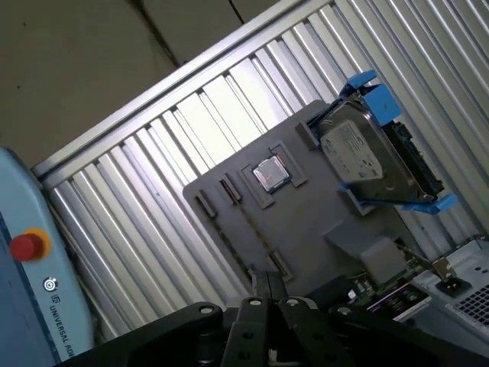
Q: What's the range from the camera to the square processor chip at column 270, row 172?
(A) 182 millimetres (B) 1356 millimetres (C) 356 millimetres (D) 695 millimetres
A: C
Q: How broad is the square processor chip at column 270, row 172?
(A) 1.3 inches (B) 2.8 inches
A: A
